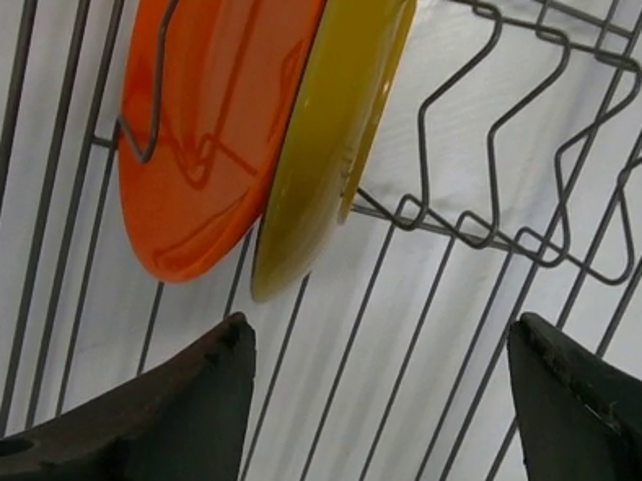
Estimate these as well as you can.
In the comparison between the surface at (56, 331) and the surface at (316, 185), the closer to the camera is the surface at (316, 185).
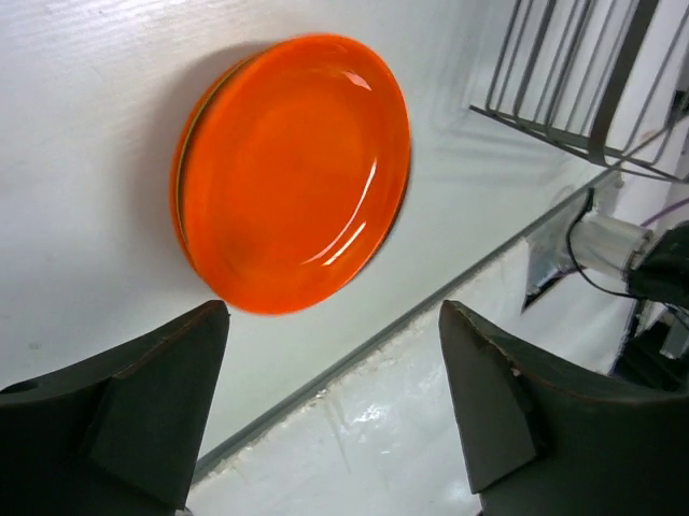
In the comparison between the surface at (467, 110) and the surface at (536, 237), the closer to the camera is the surface at (467, 110).
